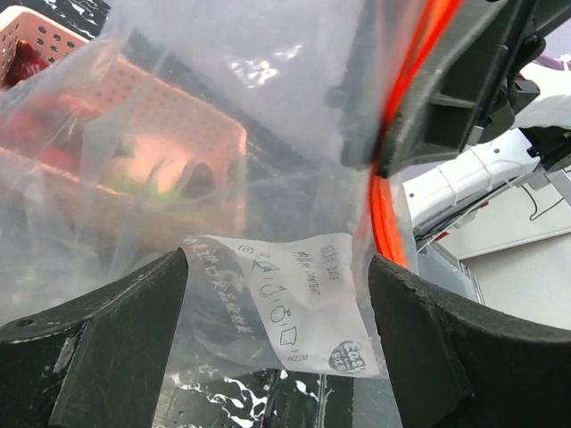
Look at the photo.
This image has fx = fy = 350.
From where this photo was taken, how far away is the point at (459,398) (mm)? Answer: Maybe 73 millimetres.
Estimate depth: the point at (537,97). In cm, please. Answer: I'd say 30.3 centimetres.
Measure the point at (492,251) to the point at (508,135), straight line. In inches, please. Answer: Around 89.5 inches.
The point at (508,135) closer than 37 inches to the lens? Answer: Yes.
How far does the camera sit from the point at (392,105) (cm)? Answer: It's roughly 10.6 centimetres from the lens.
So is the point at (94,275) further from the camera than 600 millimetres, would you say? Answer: No.
